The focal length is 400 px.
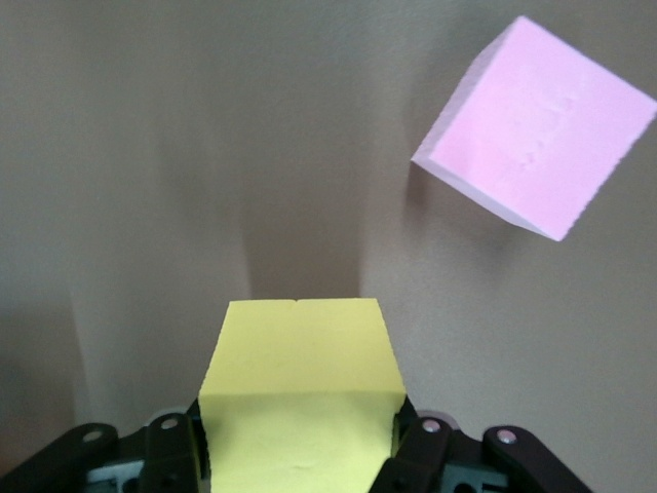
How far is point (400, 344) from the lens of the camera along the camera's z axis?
235 mm

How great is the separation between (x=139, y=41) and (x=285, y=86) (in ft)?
0.274

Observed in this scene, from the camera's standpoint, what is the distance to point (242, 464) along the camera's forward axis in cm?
11.7

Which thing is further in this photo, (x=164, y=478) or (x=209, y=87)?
(x=209, y=87)

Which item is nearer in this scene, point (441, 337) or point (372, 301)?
point (372, 301)

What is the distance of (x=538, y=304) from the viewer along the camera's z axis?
0.224 meters

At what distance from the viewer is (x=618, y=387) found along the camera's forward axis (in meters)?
0.230

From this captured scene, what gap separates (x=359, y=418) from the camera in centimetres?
11.4

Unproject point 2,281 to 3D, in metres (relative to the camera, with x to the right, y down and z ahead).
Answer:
(-0.208, 0.020, 0.249)

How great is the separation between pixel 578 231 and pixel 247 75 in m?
0.197

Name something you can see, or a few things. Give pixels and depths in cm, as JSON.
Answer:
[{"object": "yellow block", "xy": [298, 400], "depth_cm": 11.1}]

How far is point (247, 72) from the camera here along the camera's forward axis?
212 millimetres

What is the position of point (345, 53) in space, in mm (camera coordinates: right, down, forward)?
(7, -102, 206)

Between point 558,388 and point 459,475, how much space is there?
0.166 meters

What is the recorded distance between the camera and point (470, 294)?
0.741 ft

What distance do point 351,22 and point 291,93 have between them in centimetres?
4.7

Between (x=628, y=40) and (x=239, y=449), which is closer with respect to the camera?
(x=239, y=449)

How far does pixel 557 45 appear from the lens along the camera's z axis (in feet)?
0.476
